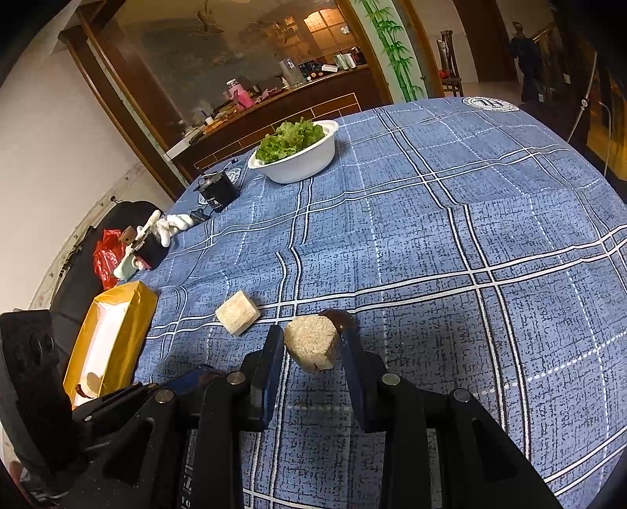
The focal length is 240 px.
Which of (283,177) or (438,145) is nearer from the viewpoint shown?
(438,145)

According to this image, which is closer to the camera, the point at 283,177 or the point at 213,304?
the point at 213,304

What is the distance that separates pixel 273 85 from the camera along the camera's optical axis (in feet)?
3.15

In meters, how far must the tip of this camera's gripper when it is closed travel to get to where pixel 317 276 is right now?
0.08

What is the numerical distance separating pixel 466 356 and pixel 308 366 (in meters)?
0.09

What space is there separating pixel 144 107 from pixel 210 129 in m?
0.53

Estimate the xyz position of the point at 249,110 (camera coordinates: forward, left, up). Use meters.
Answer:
(0.888, 0.271, 0.723)

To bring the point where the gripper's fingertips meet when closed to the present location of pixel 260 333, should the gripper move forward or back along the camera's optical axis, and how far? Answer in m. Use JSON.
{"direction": "forward", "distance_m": 0.059}

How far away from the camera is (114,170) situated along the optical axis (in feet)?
3.81

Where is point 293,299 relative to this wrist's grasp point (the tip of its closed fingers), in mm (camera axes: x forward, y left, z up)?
(67, 14, 13)

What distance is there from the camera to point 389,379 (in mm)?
73

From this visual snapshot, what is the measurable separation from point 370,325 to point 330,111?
3.319ft

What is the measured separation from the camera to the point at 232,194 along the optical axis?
38.4 cm

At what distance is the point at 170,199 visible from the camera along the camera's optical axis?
152.6 centimetres

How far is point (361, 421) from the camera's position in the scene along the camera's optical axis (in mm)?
63

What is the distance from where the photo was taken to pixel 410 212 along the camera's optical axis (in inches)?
7.99

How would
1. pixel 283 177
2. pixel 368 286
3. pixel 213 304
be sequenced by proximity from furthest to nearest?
pixel 283 177, pixel 213 304, pixel 368 286

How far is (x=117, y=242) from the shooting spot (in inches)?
27.36

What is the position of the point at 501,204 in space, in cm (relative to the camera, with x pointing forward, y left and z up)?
(15.3, -16.5, 5.6)

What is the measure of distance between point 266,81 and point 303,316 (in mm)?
1309

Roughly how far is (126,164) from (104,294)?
5.082 ft

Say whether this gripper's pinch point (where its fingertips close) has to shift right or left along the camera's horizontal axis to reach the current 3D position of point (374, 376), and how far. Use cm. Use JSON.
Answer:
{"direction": "right", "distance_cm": 2.2}

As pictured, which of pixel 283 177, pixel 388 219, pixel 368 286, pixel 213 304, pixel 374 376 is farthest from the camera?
pixel 283 177

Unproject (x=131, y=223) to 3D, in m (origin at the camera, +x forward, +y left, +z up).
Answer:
(1.089, 1.024, 0.268)

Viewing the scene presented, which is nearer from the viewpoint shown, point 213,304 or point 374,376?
point 374,376

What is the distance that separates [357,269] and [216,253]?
0.616 ft

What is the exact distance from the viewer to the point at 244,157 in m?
0.52
